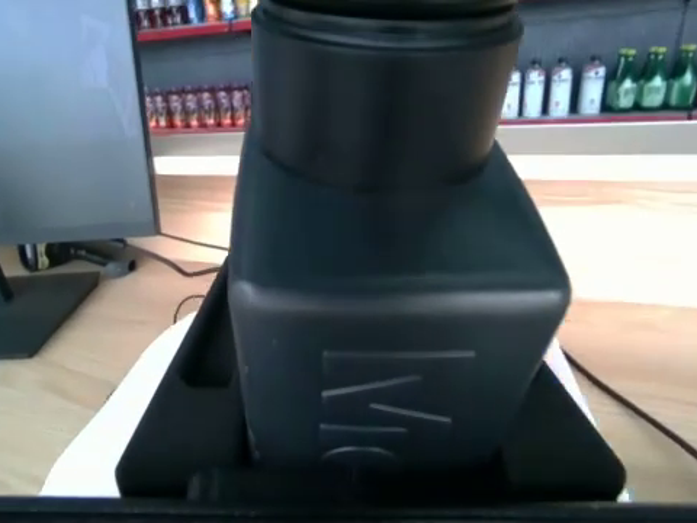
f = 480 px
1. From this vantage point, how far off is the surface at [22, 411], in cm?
Roughly 39.5 centimetres.
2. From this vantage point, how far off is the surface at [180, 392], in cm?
Roughly 7.4 centimetres.
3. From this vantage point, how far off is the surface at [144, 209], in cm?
Roughly 46.4 centimetres.
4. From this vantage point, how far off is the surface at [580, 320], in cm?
Roughly 47.1 centimetres.
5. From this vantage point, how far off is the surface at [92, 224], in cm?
Roughly 47.3 centimetres.
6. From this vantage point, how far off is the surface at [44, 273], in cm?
Roughly 62.5 centimetres.
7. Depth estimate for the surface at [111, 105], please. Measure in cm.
Roughly 44.4 centimetres.
